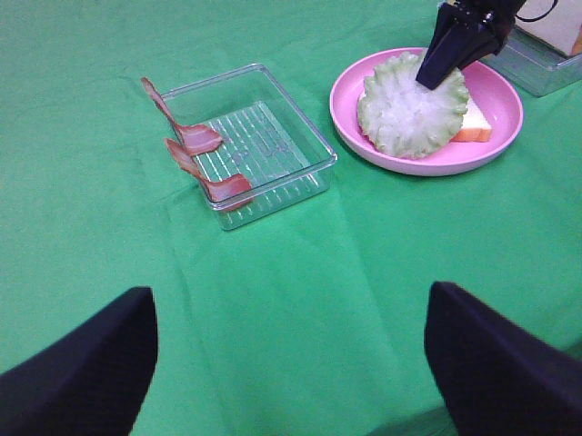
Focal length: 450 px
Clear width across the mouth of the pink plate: 20.0 cm
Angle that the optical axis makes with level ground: 52°
